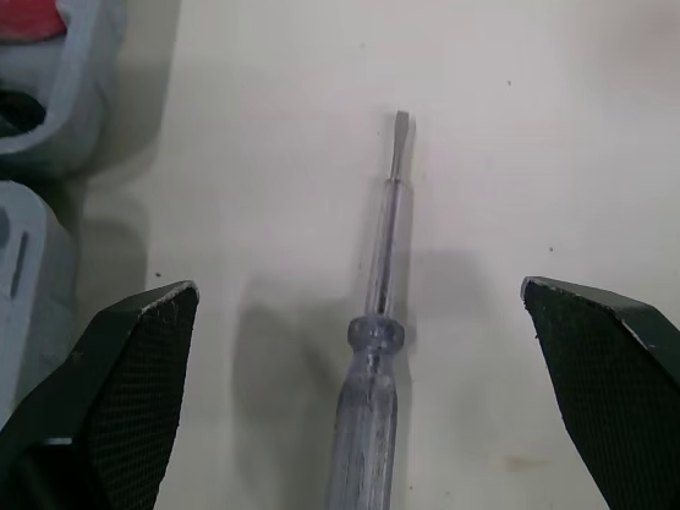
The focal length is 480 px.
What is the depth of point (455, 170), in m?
0.12
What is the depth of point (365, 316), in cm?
11.1
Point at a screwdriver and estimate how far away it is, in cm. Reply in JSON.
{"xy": [365, 425], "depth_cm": 10.3}
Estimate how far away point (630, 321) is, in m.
0.07
